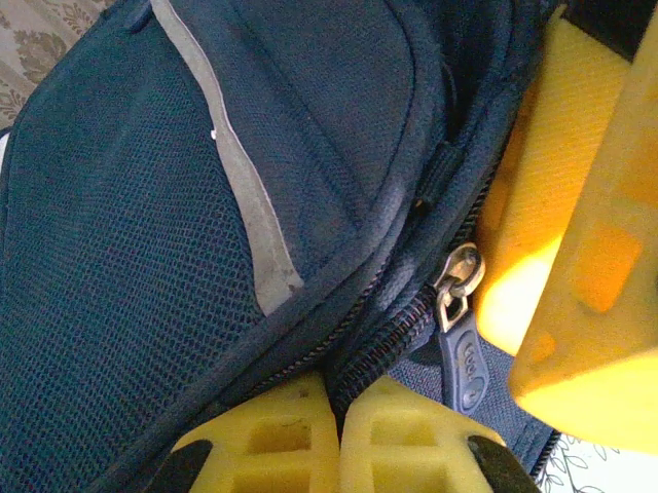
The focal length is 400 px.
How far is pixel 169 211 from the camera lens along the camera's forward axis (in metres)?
0.11

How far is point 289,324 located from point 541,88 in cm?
6.4

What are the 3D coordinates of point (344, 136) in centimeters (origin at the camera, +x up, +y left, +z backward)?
(2.4, -0.3, -8.7)

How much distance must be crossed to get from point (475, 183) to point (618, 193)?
0.101 feet

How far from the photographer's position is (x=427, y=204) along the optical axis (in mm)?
76

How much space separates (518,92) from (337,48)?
0.05 m

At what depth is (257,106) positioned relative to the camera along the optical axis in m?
0.10

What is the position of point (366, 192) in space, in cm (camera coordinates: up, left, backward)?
(1.1, -0.7, -7.8)

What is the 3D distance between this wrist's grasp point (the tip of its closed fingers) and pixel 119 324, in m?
0.06

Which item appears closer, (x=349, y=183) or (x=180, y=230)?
(x=349, y=183)

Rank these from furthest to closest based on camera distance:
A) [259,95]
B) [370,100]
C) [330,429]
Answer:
[259,95] > [370,100] > [330,429]

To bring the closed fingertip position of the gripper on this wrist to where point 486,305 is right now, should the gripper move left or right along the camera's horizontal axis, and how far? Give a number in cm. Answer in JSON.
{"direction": "right", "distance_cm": 3.0}

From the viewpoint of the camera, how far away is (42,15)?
45.5 cm

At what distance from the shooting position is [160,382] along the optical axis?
0.288 feet

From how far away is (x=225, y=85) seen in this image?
0.11 m

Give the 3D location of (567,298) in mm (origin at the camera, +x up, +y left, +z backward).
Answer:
(-7, -30, -52)

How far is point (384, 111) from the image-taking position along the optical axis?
8.4 centimetres

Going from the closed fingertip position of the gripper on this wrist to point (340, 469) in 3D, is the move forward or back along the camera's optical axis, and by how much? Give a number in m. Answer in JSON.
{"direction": "back", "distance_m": 0.036}

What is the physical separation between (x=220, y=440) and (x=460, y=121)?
0.07 metres

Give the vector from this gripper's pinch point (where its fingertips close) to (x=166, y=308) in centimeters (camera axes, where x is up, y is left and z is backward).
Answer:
(1.9, 4.2, -0.3)

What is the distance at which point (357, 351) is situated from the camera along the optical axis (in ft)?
0.25

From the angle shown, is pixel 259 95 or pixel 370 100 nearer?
pixel 370 100

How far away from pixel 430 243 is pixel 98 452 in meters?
0.09

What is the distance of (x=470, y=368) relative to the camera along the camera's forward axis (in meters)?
0.10

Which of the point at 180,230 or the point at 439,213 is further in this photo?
the point at 180,230

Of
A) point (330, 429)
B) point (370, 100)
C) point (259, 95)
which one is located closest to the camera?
point (330, 429)

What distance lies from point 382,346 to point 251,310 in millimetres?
28
